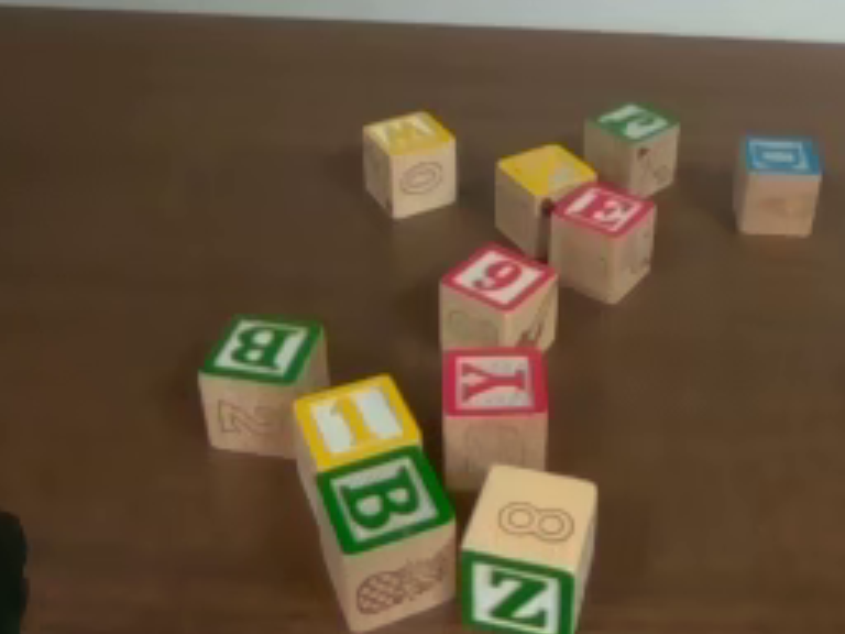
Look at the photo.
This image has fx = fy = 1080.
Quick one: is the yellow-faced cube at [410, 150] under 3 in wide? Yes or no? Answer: Yes.
